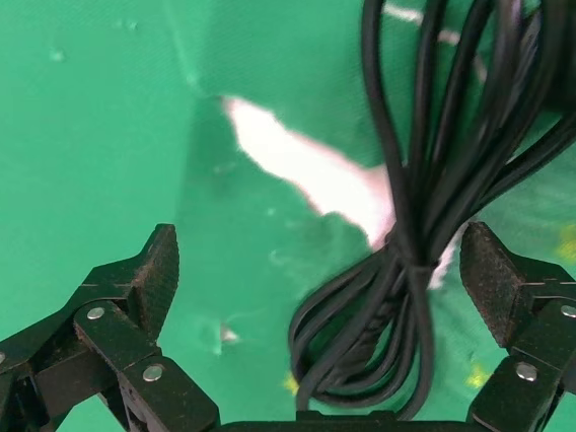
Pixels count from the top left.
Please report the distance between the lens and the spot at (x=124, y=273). Close to 4.9 in.
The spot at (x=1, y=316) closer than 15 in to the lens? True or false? true
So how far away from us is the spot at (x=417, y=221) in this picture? It's roughly 5.6 in from the lens.
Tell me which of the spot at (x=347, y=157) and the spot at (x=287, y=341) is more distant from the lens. That's the spot at (x=287, y=341).
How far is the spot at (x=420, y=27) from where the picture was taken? Roughly 5.1 in from the viewpoint.
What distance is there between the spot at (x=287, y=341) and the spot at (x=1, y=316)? Around 6.7 in.
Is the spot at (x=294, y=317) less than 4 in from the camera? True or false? false
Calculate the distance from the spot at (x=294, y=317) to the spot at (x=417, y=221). Roughly 2.7 in in a straight line.
